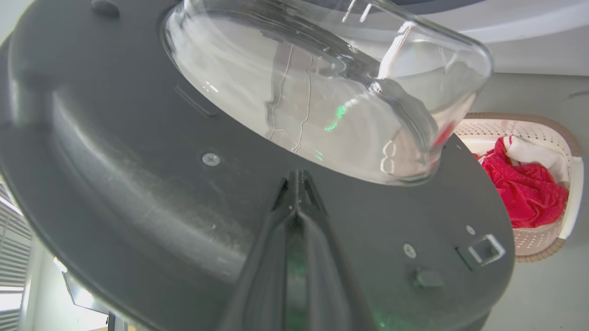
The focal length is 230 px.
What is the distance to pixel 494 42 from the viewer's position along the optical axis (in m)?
0.299

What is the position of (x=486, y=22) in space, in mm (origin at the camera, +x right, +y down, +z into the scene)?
(253, -184, 282)

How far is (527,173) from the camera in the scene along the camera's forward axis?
0.418 m

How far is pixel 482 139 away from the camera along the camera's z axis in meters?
0.470

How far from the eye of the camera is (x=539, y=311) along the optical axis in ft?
1.370

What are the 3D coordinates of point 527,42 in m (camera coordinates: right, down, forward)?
(0.306, -0.158, 0.278)

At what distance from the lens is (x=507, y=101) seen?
0.466m

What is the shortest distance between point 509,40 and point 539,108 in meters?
0.250

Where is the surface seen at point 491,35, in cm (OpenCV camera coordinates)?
(27.1, -17.5, 29.6)

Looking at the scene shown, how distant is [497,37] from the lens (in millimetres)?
292

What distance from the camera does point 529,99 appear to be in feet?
1.426

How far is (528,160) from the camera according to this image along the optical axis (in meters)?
0.419

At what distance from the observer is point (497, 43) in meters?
0.302
